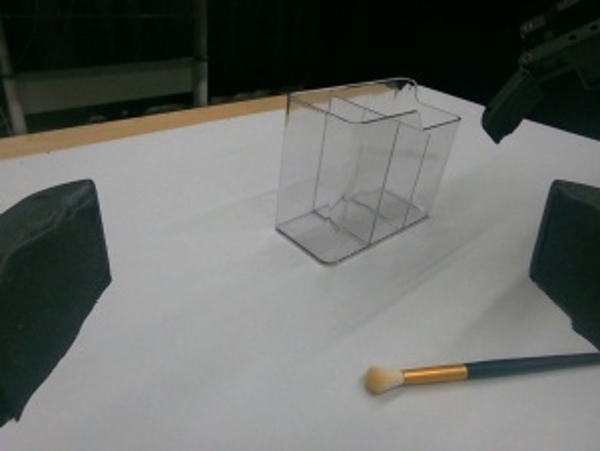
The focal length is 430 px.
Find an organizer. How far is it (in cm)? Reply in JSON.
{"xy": [367, 136], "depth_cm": 25.1}
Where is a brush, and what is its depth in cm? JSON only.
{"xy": [383, 378], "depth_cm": 20.9}
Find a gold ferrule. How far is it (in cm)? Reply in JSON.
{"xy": [451, 372], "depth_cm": 21.8}
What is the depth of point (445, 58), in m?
1.005
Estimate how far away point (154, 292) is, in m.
0.257
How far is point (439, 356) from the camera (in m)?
0.235
